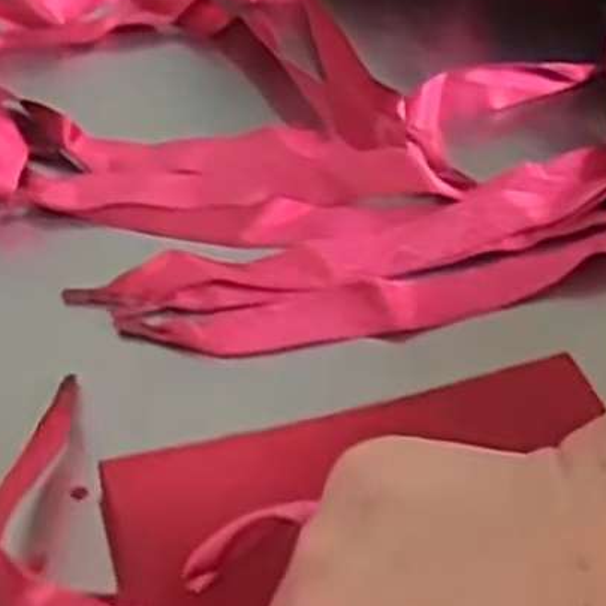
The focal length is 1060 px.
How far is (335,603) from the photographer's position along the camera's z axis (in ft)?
0.628

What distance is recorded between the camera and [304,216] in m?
0.386

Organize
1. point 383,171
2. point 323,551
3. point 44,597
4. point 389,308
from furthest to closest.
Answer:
point 383,171, point 389,308, point 44,597, point 323,551

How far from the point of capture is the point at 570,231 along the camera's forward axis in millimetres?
359

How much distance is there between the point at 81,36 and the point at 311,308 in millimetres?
206

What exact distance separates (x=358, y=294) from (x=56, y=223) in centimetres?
12.7

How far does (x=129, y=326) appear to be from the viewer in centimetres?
35.9

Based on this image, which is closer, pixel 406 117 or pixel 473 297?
pixel 473 297

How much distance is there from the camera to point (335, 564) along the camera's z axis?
0.197 metres

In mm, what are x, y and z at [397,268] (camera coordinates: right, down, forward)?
(32, -12, 361)

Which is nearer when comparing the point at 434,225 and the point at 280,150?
the point at 434,225

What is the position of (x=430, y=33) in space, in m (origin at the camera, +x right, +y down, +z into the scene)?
(0.065, -0.139, 0.536)

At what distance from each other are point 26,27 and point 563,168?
0.837 feet

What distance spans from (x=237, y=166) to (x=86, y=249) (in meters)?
0.063

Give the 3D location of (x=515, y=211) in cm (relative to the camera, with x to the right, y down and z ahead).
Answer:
(7.4, -3.2, 36.5)

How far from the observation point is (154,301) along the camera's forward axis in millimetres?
365

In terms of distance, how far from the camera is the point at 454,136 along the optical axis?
43.1 cm

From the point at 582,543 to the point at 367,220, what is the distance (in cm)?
20.6

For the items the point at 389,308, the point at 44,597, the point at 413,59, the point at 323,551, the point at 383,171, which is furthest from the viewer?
the point at 413,59

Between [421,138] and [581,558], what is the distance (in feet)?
0.777

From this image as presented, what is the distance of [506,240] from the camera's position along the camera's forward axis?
1.178 ft

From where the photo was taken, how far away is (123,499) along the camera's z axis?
0.903ft

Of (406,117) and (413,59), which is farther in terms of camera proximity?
(413,59)
